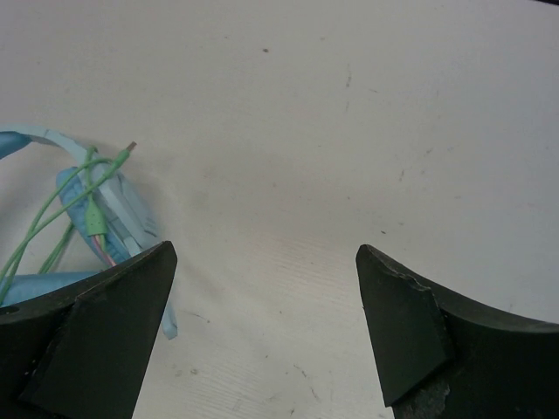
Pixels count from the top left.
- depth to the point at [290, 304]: 34.0 centimetres.
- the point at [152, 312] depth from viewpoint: 12.4 centimetres.
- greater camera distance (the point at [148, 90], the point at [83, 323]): The point at [148, 90].
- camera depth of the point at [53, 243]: 36.8 centimetres.
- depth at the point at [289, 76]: 41.1 centimetres.
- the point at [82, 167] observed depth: 29.1 centimetres.
